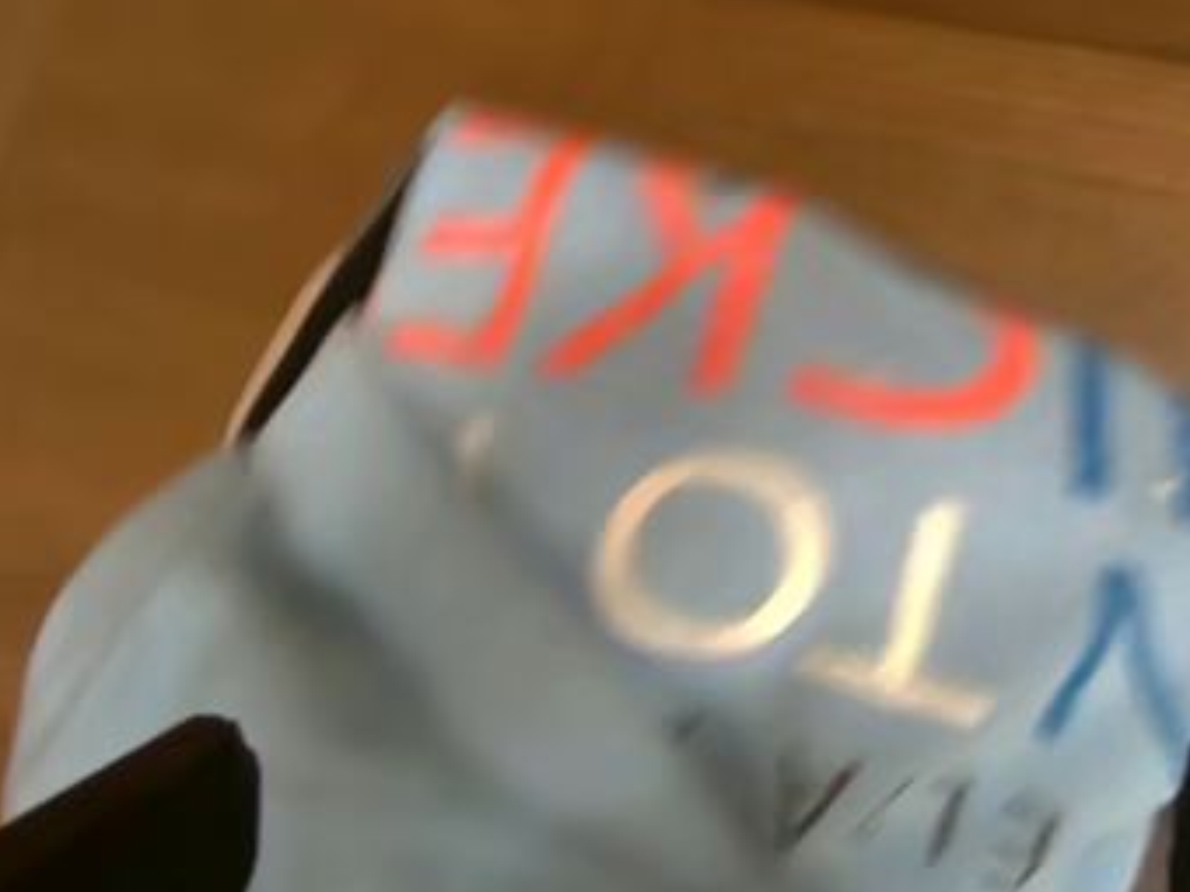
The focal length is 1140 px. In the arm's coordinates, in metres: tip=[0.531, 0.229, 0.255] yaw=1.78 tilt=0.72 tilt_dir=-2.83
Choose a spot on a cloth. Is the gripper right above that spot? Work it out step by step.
Cloth: pixel (722, 589)
Spot straight below the gripper: (766, 731)
Gap right in the image ≈ -0.008 m
Gap up in the image ≈ 0.025 m
Image right, in the arm's axes = (cos(yaw), sin(yaw)) = (cos(1.78), sin(1.78)) = (-0.208, 0.978)
Image up, in the arm's axes = (-sin(yaw), cos(yaw)) = (-0.978, -0.208)
Move = gap right · image right + gap up · image up = -0.008 · (-0.208, 0.978) + 0.025 · (-0.978, -0.208) = (-0.023, -0.013) m
Goal = tip + move = (0.531, 0.229) + (-0.023, -0.013) = (0.508, 0.216) m
Distance to move = √((-0.023)² + (-0.013)²) = 0.026 m
Lined up (within 0.02 m)? 0.026 ≥ 0.02, so no
